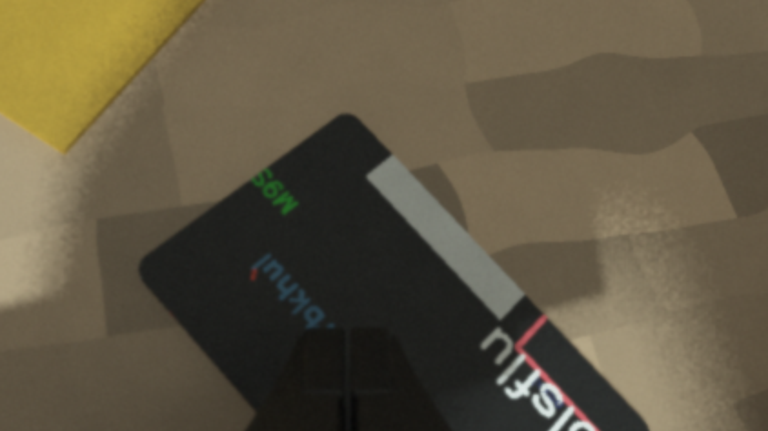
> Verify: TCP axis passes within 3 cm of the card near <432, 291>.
yes
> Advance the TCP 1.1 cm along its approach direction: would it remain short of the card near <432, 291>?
yes
